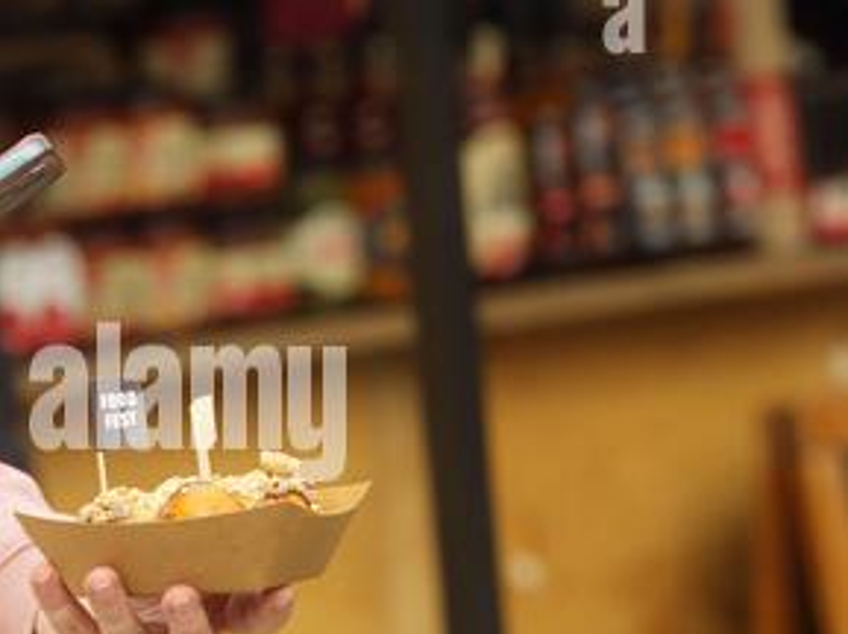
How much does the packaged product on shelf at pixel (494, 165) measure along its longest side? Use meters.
About 0.25 m
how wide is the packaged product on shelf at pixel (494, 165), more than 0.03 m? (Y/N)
Y
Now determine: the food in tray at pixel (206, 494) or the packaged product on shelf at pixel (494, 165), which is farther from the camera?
The packaged product on shelf
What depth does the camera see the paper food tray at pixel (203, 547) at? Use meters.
About 1.91 m
